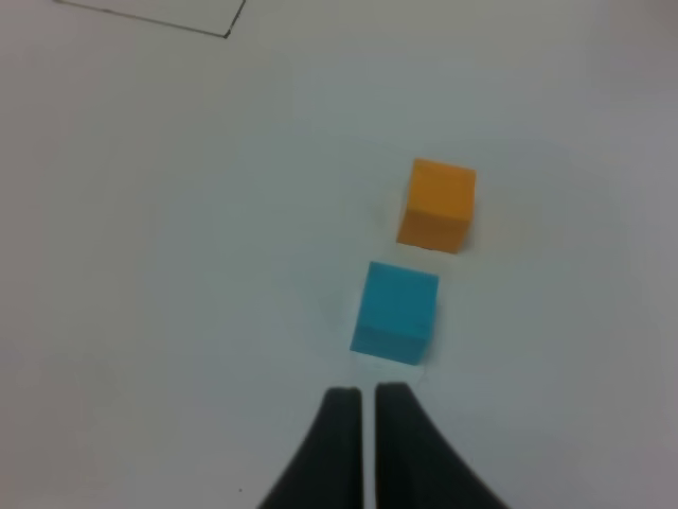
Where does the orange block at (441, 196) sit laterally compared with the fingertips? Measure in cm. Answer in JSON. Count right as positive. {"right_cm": 6.0}
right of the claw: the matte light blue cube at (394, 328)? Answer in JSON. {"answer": true}
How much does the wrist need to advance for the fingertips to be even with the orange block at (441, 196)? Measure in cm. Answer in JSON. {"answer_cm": 27.4}
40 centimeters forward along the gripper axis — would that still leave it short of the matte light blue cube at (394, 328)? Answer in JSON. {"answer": false}
